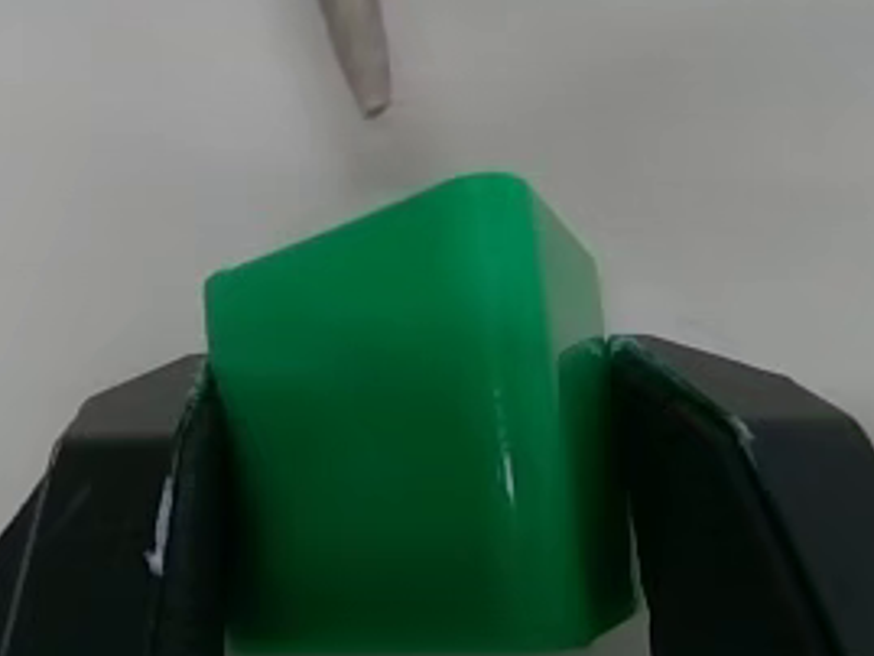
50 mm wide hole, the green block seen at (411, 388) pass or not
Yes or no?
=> Yes
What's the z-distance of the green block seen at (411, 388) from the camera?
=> 0.081 m
